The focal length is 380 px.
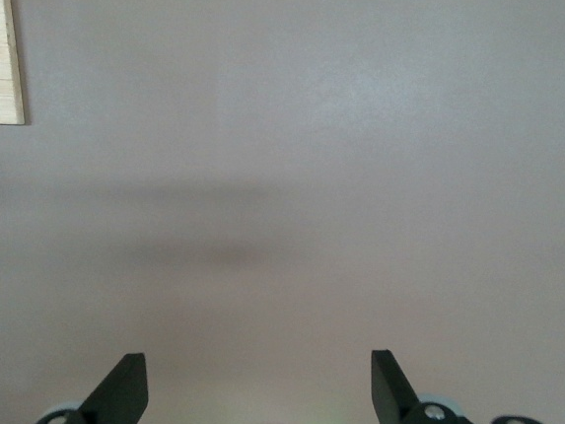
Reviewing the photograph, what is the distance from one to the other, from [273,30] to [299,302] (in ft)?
1.39

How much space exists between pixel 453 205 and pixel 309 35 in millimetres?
337

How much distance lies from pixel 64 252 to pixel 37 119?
216mm

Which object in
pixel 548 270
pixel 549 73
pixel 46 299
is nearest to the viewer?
pixel 549 73

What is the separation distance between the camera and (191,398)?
679 millimetres

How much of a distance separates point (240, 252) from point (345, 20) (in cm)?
38.4

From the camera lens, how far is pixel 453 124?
1.867ft

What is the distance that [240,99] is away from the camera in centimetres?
57.4

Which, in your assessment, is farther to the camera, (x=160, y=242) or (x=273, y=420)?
(x=273, y=420)

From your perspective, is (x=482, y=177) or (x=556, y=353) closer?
(x=482, y=177)

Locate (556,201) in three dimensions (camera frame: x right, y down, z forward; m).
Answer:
(0.427, -0.016, 0.585)

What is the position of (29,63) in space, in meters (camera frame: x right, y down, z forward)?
(-0.381, -0.223, 0.575)

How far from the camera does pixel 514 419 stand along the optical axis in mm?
98

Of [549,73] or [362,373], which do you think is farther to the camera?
[362,373]

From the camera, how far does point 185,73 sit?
57.0 cm

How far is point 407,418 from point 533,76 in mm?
612

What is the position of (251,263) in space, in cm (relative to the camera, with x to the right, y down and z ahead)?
(-5.0, 8.5, 62.5)

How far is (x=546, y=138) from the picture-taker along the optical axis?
56.7 centimetres

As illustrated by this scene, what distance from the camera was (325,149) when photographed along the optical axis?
0.58 metres

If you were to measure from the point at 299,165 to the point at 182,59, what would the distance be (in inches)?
9.14

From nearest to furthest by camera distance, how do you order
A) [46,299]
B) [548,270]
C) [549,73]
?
[549,73]
[548,270]
[46,299]

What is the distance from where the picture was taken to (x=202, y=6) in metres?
0.55

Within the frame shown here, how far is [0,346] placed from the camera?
67.2 cm
